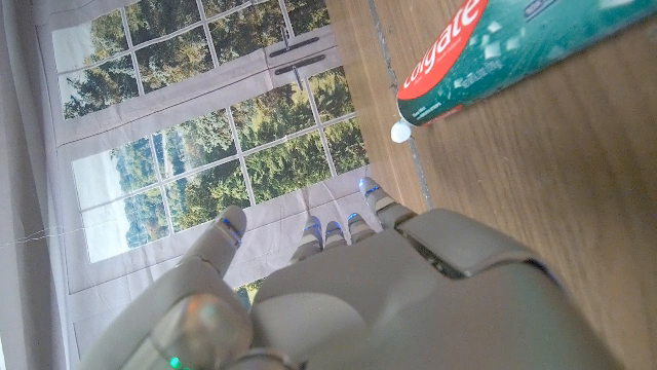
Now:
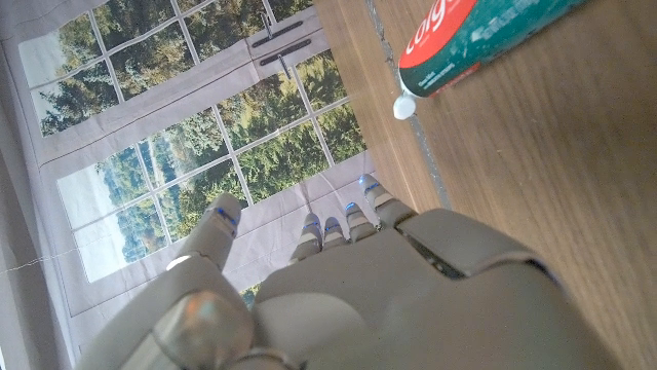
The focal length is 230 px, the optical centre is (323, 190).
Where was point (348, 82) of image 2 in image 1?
[356, 99]
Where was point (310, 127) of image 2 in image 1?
[316, 137]
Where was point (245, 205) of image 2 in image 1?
[248, 204]
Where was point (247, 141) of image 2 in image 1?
[256, 144]
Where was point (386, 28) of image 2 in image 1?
[392, 57]
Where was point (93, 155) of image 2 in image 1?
[109, 142]
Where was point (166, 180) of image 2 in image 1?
[175, 172]
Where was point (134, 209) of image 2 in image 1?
[142, 196]
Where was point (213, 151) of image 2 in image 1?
[222, 150]
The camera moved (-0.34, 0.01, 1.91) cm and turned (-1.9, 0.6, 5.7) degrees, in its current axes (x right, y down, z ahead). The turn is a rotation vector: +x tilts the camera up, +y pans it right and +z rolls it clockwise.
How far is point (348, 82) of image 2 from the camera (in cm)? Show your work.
Match in image 1: (356, 99)
Lens distortion: small, but non-square pixels can throw off triangulation
Depth by eye: about 46.9 cm
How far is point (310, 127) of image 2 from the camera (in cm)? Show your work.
Match in image 1: (316, 137)
Lens distortion: small
Corrected for the turn = (316, 137) rotated by (1.9, -0.6, -5.7) degrees = (308, 130)
Shift in y = 130 - 127 = 3 px, too small to triangulate
Depth by eye: about 51.9 cm
